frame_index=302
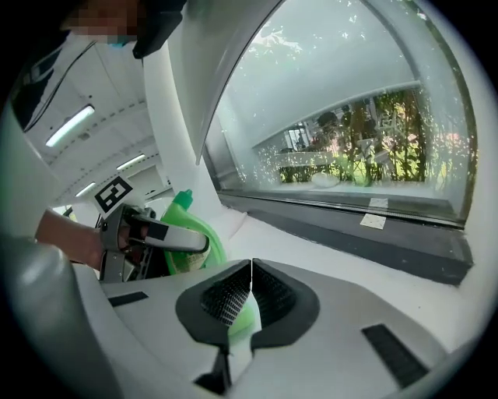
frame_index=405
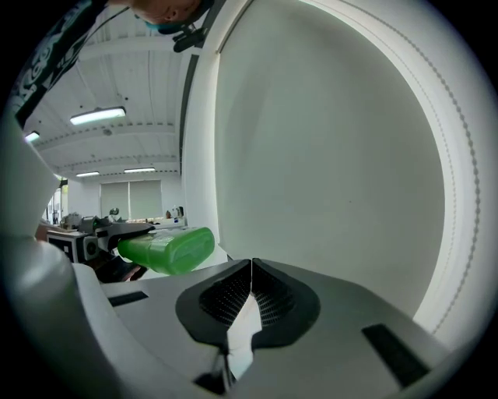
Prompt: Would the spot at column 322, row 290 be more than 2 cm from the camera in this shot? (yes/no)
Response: yes

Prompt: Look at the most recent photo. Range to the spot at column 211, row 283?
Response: 6.1 cm

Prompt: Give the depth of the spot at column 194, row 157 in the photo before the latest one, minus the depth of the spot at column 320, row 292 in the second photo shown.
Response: 57.1 cm

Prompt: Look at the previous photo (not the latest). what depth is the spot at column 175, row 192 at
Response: 60.7 cm

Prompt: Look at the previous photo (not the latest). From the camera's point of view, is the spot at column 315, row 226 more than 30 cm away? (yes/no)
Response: no

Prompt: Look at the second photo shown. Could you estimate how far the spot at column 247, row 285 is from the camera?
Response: 9.3 cm

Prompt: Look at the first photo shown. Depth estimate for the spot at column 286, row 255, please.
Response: 24.1 cm

